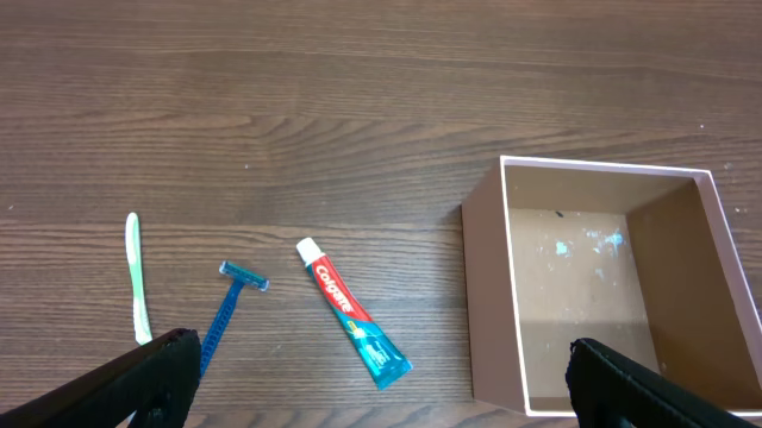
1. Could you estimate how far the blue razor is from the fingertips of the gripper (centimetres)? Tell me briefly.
I'd put it at 26.1 cm.
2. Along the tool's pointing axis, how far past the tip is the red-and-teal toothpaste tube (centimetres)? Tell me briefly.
16.7 cm ahead.
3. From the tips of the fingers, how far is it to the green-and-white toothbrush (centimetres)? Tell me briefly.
About 31.1 cm straight-line.
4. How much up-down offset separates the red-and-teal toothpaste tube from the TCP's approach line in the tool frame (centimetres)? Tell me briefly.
Jog 18.2 cm down.
